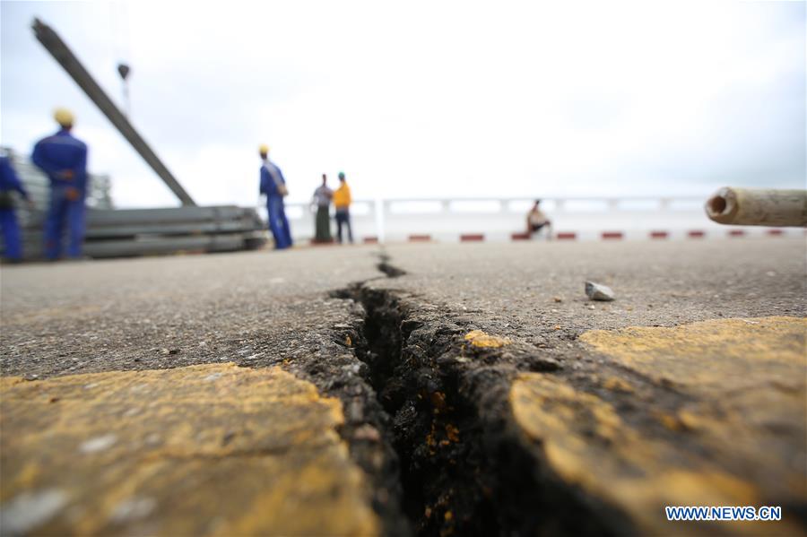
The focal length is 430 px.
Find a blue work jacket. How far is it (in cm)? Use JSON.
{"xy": [63, 160], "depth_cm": 489.6}
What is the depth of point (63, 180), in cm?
498.5
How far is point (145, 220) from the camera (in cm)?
564.4
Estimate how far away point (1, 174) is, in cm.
509.3
